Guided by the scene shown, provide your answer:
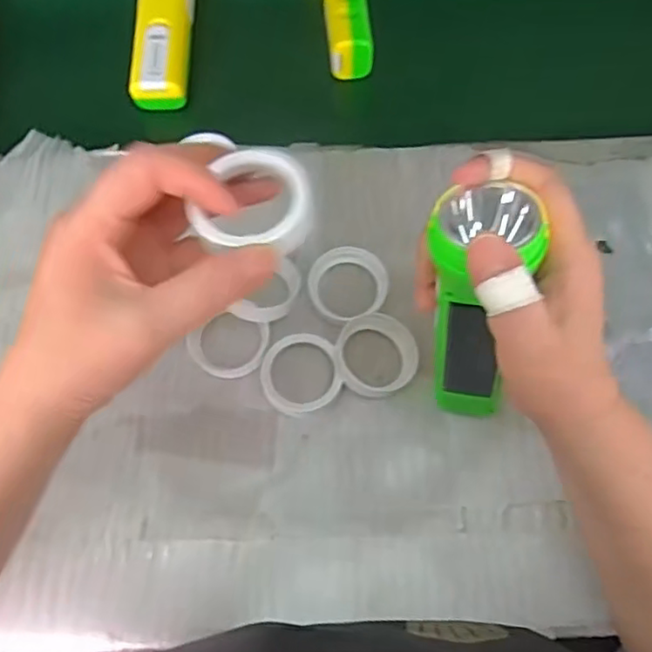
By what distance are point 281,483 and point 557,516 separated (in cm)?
16.8

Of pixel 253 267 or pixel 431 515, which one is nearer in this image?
pixel 253 267

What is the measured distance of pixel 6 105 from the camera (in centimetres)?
54.1

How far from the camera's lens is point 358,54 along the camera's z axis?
0.469m

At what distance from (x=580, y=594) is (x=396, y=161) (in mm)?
306

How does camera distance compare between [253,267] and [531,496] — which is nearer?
[253,267]

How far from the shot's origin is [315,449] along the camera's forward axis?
401mm

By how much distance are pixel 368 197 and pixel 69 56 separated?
0.322 meters

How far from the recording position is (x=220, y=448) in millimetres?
404

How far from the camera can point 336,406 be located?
408 mm

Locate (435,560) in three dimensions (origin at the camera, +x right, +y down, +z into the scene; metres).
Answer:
(0.064, 0.138, 0.372)

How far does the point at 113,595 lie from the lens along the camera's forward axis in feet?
1.207

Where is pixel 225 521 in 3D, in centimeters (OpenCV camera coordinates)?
(-6.1, 11.9, 38.6)

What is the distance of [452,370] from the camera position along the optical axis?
1.242ft

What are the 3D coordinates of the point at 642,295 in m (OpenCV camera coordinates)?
(0.213, -0.021, 0.425)

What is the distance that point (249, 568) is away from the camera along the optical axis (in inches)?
14.77

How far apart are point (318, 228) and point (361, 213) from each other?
1.26 inches

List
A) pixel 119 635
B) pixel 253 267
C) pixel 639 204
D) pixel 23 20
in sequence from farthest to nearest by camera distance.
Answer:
pixel 23 20
pixel 639 204
pixel 119 635
pixel 253 267

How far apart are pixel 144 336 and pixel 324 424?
18.2 centimetres

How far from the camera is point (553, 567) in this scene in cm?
37.2

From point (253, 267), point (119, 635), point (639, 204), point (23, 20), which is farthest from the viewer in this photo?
point (23, 20)

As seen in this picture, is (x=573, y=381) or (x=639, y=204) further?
(x=639, y=204)

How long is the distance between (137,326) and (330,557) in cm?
20.5
